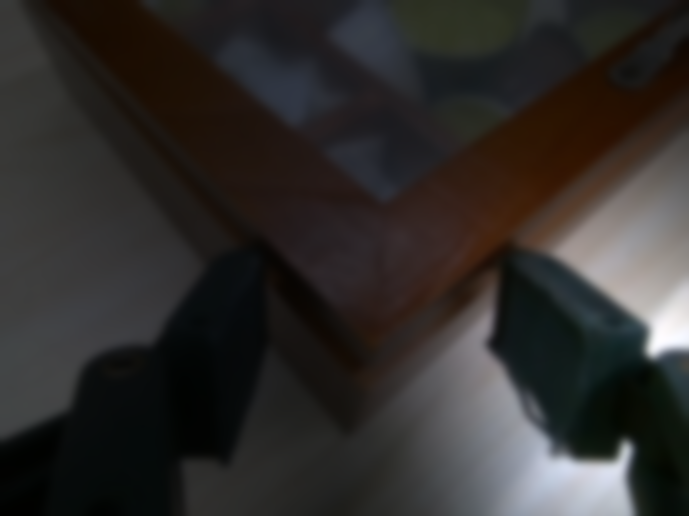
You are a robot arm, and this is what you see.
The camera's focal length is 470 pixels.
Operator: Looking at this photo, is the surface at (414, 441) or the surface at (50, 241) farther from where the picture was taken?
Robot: surface at (50, 241)
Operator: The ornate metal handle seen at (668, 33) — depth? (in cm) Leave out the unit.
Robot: 13.2
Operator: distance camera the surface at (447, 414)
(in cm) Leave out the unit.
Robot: 14.3
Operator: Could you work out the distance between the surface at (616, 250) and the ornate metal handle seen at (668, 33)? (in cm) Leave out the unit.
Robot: 7.8
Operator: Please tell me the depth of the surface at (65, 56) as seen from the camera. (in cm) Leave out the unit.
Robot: 16.3
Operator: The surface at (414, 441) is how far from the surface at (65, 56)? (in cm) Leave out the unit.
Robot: 17.5
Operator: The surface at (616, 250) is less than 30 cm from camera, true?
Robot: yes
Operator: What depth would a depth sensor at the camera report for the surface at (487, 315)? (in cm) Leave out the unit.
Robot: 16.1
